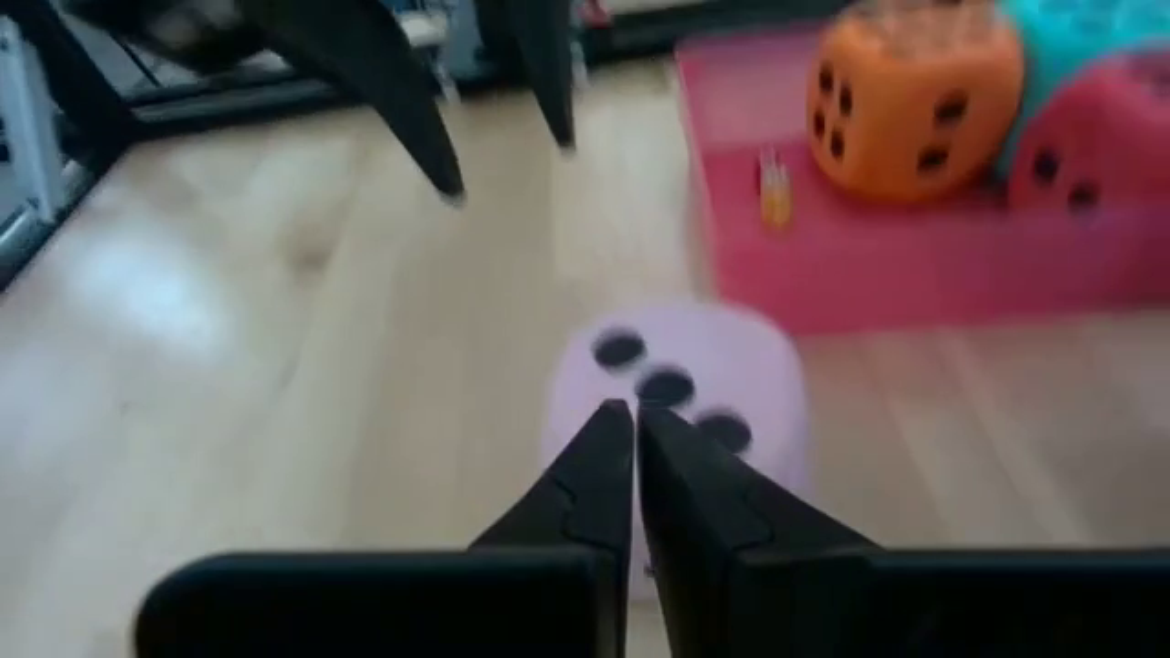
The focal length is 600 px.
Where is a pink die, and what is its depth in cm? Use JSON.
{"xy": [691, 355], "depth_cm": 18.1}
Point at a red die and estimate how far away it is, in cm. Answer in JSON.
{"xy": [1090, 163], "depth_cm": 24.9}
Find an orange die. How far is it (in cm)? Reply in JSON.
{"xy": [916, 79], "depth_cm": 27.3}
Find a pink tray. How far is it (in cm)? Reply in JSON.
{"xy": [867, 267], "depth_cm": 24.1}
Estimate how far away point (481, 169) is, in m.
0.415
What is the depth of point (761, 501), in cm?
6.7
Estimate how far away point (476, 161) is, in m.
0.422
